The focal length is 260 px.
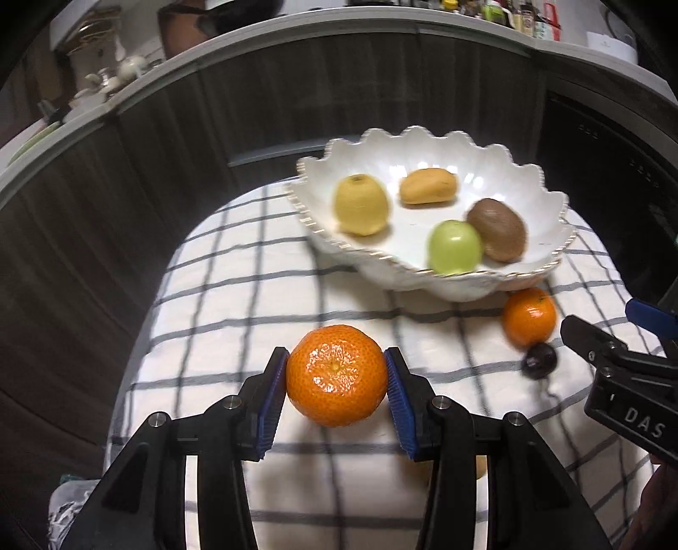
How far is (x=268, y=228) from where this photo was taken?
12.02 inches

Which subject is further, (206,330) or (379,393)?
(206,330)

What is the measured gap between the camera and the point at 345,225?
241 mm

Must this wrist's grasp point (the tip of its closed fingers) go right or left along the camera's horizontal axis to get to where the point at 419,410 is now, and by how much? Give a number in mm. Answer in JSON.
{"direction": "right", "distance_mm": 26}

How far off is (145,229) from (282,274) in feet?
2.850

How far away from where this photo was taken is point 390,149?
0.316 m

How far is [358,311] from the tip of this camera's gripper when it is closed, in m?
0.084

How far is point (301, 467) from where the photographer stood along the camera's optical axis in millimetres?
135

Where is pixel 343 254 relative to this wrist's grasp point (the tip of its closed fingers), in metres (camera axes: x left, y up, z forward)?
(-0.005, 0.058, 0.052)

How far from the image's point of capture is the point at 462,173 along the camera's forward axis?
299 millimetres

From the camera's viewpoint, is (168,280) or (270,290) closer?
(270,290)

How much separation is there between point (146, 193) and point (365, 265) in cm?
99.6

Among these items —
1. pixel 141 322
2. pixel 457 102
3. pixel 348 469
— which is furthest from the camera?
pixel 141 322

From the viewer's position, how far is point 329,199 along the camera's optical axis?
0.276m

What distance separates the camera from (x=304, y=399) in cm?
9.5

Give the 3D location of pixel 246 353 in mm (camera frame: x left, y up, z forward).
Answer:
(72, -53, 196)

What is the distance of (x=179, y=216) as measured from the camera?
84.6cm

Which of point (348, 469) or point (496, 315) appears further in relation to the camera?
point (496, 315)

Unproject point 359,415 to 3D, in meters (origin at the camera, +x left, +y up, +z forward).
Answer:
(-0.009, -0.050, 0.093)

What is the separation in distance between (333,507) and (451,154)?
1.319ft

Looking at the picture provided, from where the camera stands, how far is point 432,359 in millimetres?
174

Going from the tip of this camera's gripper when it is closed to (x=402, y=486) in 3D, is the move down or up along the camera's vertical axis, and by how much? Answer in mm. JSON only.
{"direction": "down", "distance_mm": 86}

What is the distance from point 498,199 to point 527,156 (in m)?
0.653

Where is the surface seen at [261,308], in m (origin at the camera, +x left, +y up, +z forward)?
(0.066, -0.018, 0.225)

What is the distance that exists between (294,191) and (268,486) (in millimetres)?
237

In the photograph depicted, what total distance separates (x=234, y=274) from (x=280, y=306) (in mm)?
73

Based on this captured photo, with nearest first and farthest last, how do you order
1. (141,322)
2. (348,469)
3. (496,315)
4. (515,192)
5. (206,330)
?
(348,469), (496,315), (206,330), (515,192), (141,322)
